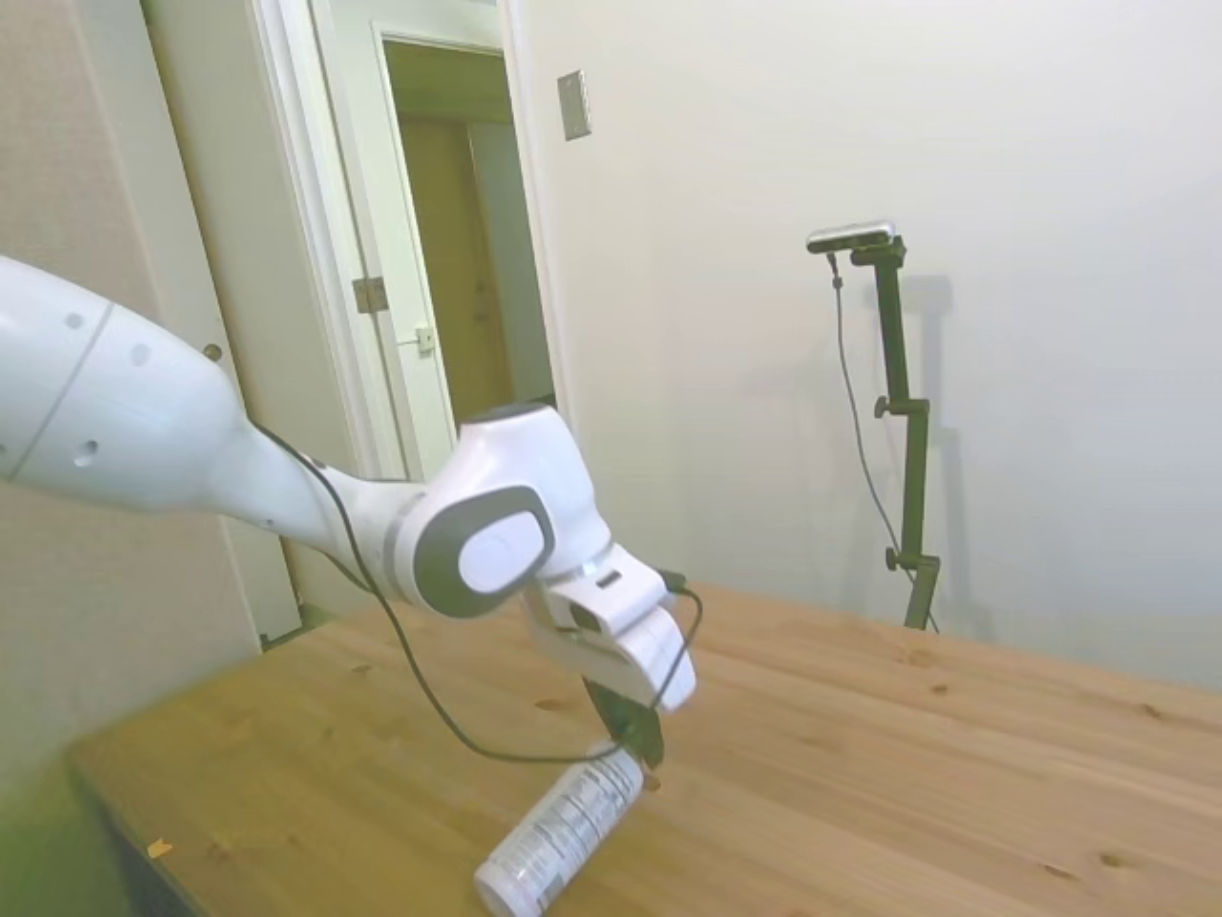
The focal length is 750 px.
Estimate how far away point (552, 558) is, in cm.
58.4
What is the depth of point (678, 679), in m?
0.58
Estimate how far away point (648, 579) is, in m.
0.58
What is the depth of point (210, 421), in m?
0.42
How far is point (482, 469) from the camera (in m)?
0.54
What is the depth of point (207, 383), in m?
0.42
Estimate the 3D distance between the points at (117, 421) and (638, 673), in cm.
38.7
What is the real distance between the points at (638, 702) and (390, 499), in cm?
27.5
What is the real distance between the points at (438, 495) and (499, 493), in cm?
4.2
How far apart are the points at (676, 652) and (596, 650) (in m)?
0.08
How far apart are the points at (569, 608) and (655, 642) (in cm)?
7.1
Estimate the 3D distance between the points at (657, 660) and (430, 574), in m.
0.18
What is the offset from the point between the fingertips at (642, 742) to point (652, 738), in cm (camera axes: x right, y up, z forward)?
0.8, 1.2, -2.2
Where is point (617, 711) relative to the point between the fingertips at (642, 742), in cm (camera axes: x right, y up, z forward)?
-2.3, 3.0, -0.5
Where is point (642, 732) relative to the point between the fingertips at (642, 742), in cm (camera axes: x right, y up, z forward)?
-0.1, 2.1, -3.2
